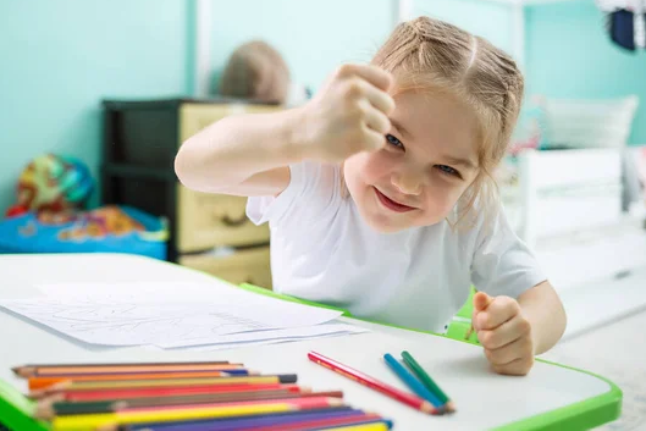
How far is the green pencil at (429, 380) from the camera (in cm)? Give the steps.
Opposite edges: (402, 351), (453, 411)
Actual size across the view ≈ 4.9 cm
Size in pixels = √((453 − 402)² + (411 − 351)²) = 79 px
Focal length ≈ 710 px
Distance = focal length × actual size / size in pixels = 710 × 4.9 / 79 = 44.0 cm
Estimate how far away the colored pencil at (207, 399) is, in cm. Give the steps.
Opposite edges: (33, 412), (342, 391)
Actual size across the view ≈ 15.4 cm
Size in pixels = √((342 − 33)² + (412 − 391)²) = 310 px
Distance = focal length × actual size / size in pixels = 710 × 15.4 / 310 = 35.3 cm
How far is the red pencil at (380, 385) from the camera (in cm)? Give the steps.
Opposite edges: (307, 354), (439, 413)
Actual size across the view ≈ 8.9 cm
Size in pixels = √((439 − 307)² + (413 − 354)²) = 145 px
Distance = focal length × actual size / size in pixels = 710 × 8.9 / 145 = 43.6 cm
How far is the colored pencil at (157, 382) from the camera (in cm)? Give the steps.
Opposite edges: (49, 387), (296, 377)
Actual size across the view ≈ 13.6 cm
Size in pixels = √((296 − 49)² + (387 − 377)²) = 247 px
Distance = focal length × actual size / size in pixels = 710 × 13.6 / 247 = 39.1 cm
